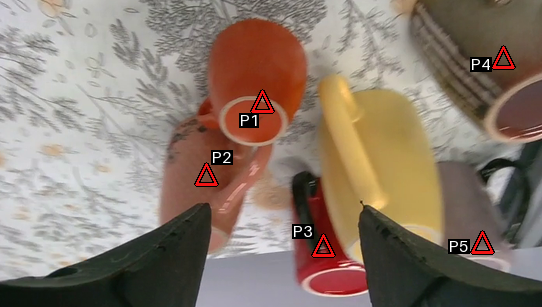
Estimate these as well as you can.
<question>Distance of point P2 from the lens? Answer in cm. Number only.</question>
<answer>22</answer>
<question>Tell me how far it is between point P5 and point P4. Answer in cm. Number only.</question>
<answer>16</answer>
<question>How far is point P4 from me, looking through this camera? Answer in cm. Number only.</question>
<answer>13</answer>
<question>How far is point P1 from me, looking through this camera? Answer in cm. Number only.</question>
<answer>18</answer>
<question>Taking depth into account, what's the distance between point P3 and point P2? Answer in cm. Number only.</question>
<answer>11</answer>
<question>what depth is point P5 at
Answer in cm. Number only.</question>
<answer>24</answer>
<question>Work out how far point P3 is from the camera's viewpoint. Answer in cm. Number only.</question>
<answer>26</answer>
